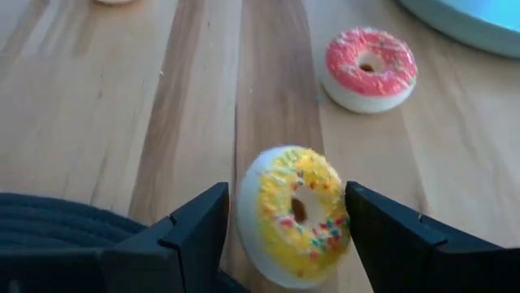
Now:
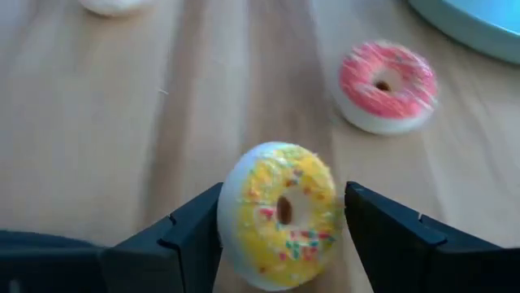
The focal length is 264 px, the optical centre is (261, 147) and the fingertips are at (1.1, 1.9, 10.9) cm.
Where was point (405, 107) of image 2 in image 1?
[387, 85]
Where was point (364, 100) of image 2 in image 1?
[349, 80]
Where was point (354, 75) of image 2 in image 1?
[341, 58]
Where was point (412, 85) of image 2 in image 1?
[393, 67]
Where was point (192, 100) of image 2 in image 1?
[188, 83]
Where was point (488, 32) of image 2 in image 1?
[469, 22]
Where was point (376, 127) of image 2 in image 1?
[360, 105]
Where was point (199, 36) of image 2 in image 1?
[197, 25]
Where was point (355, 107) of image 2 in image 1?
[341, 87]
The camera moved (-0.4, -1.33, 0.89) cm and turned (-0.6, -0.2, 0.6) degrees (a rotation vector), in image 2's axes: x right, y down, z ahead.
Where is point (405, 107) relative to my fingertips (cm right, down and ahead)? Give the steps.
Same point in image 1: (387, 85)
Lens distortion: small
Without the rotation = (387, 85) rotated by (0.6, 0.2, -0.6) degrees = (388, 81)
Shift in y = 81 - 107 = -26 px
Pixels from centre = 81 - 147 = -66 px
Depth = (focal length × move down - pixels from centre × move ahead) / shift = (264 × (-1.33) - (-66) × 0.89) / (-26) = (-351.12 - (-58.74)) / (-26) = -292.38 / (-26) = 11.2 cm
Right of the camera = (x - centre x) × depth / focal length = (405 - 261) × 11.2 / 264 = 6.1 cm
Down from the camera = (y - centre y) × depth / focal length = (107 - 147) × 11.2 / 264 = -1.7 cm
From the fingertips = (right, down, depth) - fingertips = (6.1, -1.7, 11.2) - (1.1, 1.9, 10.9) = (5.0, -3.6, 0.3) cm
If I closed now, would that point be between the fingertips? no
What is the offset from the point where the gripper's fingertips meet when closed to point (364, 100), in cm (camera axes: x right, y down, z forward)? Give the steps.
Same point in image 1: (349, 80)
Lens distortion: small
Without the rotation = (349, 80) rotated by (0.6, 0.2, -0.6) degrees = (350, 76)
Shift in y = 76 - 100 = -24 px
Pixels from centre = 76 - 147 = -71 px
Depth = (focal length × move down - pixels from centre × move ahead) / shift = (264 × (-1.33) - (-71) × 0.89) / (-24) = (-351.12 - (-63.19)) / (-24) = -287.93 / (-24) = 12.0 cm
Right of the camera = (x - centre x) × depth / focal length = (364 - 261) × 12.0 / 264 = 4.7 cm
Down from the camera = (y - centre y) × depth / focal length = (100 - 147) × 12.0 / 264 = -2.1 cm
From the fingertips = (right, down, depth) - fingertips = (4.7, -2.1, 12.0) - (1.1, 1.9, 10.9) = (3.6, -4.0, 1.1) cm
If I closed now, would that point be between the fingertips? no
